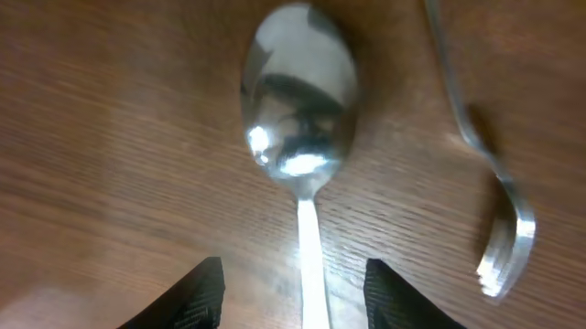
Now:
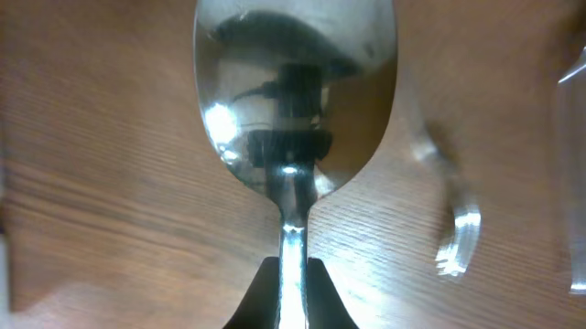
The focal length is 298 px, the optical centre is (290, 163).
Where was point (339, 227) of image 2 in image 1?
[350, 232]
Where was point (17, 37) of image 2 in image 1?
out of view
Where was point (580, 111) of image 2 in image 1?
out of view
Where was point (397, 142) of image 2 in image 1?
[428, 129]
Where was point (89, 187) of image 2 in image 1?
[54, 178]
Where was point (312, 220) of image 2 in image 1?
[320, 223]
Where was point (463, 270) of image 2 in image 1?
[501, 289]
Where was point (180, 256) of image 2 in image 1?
[162, 261]
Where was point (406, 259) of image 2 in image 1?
[432, 273]
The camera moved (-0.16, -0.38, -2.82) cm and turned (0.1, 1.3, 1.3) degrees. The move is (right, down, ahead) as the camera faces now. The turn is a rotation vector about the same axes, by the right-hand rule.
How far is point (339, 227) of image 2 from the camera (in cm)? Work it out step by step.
In image 1: (350, 232)
Lens distortion: small
Without the rotation = (350, 232) rotated by (-0.1, -1.3, -1.3) degrees = (345, 231)
Parallax in x = 345 - 339 = 6 px, too small to triangulate
Estimated depth ~ 16.3 cm
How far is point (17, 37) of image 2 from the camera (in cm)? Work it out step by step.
In image 1: out of view, so can't triangulate
Estimated depth ~ 13.8 cm
